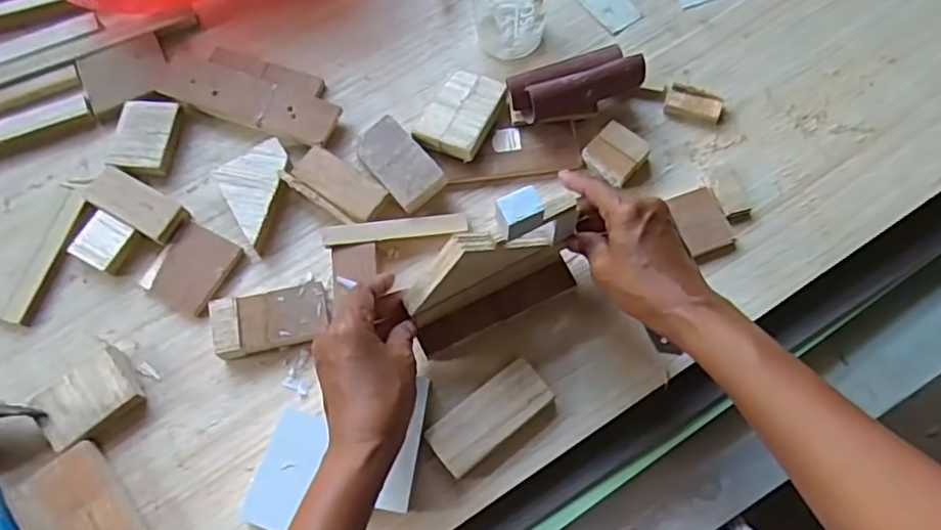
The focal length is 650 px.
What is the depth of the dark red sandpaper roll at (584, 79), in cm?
54.6
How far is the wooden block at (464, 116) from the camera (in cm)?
55.2
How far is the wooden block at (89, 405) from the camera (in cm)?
47.7
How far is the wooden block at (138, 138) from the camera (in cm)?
56.2
